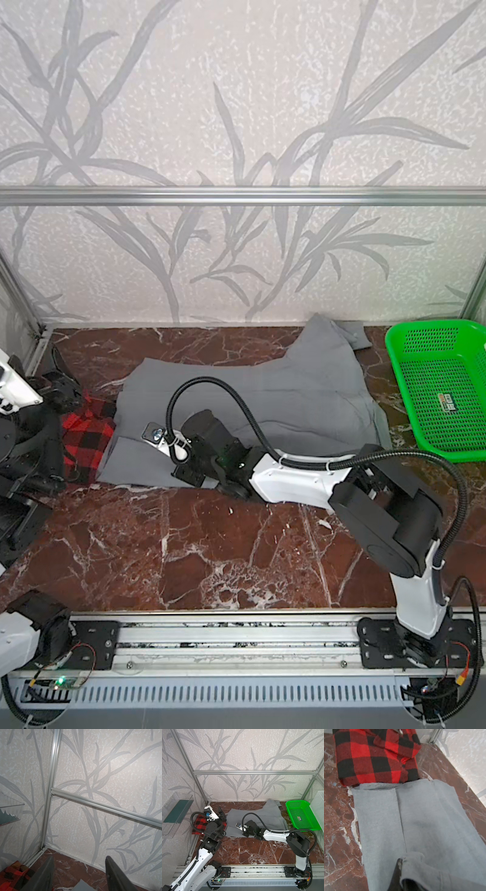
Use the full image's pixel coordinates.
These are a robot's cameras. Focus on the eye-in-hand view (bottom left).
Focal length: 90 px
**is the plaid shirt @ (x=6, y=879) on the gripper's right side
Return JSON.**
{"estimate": false}

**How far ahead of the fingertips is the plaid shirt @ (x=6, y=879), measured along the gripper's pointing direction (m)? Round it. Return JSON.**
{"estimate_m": 0.14}

